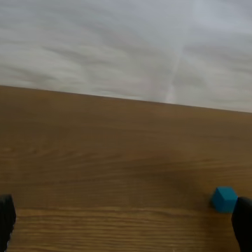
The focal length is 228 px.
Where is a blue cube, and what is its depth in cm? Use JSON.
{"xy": [223, 199], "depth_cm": 33.1}
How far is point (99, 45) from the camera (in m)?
0.566
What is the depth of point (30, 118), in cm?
47.5
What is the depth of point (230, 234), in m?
0.309
